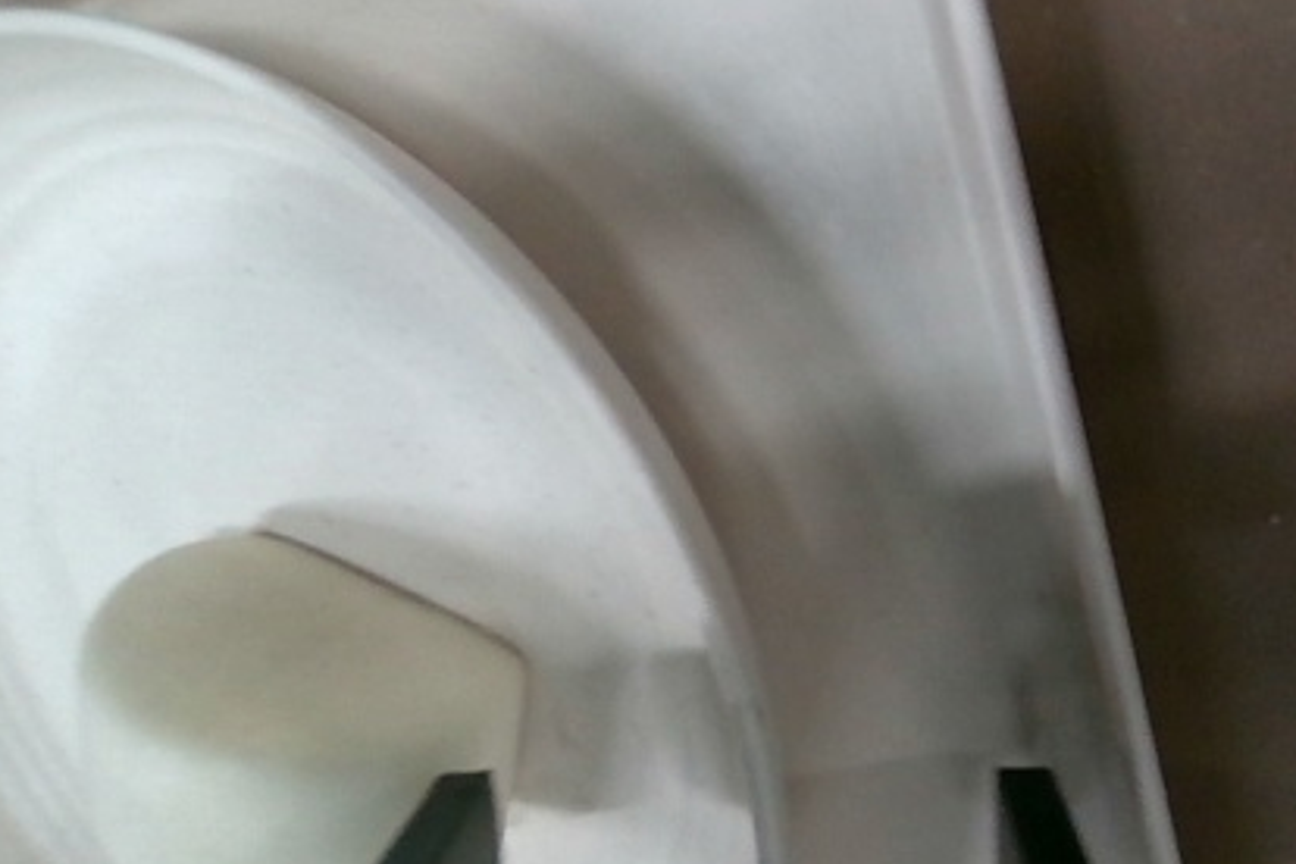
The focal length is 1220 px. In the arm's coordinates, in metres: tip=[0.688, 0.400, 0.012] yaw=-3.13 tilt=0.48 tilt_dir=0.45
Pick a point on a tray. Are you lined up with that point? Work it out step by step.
Tray: at (878, 245)
Where the gripper would land: (768, 788)
Offset right in the picture ≈ 0.015 m
Offset up in the picture ≈ 0.078 m
Picture right, in the arm's axes = (cos(yaw), sin(yaw)) = (cos(-3.13), sin(-3.13)) = (-1.000, -0.012)
Picture up, in the arm's axes = (-sin(yaw), cos(yaw)) = (0.012, -1.000)
Move = offset right × picture right + offset up × picture up = 0.015 × (-1.000, -0.012) + 0.078 × (0.012, -1.000) = (-0.014, -0.078) m
Target = tip + move = (0.688, 0.400) + (-0.014, -0.078) = (0.674, 0.322) m
Distance to move = √((-0.014)² + (-0.078)²) = 0.079 m
Lined up (within 0.02 m)? 0.079 ≥ 0.02, so no
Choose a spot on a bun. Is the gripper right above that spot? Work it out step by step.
Bun: at (286, 671)
Where the gripper would land: (768, 788)
Offset right in the picture ≈ -0.059 m
Offset up in the picture ≈ 0.020 m
Picture right, in the arm's axes = (cos(yaw), sin(yaw)) = (cos(-3.13), sin(-3.13)) = (-1.000, -0.012)
Picture up, in the arm's axes = (-sin(yaw), cos(yaw)) = (0.012, -1.000)
Move = offset right × picture right + offset up × picture up = -0.059 × (-1.000, -0.012) + 0.020 × (0.012, -1.000) = (0.059, -0.019) m
Target = tip + move = (0.688, 0.400) + (0.059, -0.019) = (0.747, 0.381) m
Distance to move = √(0.059² + (-0.019)²) = 0.062 m
Lined up (within 0.02 m)? 0.062 ≥ 0.02, so no
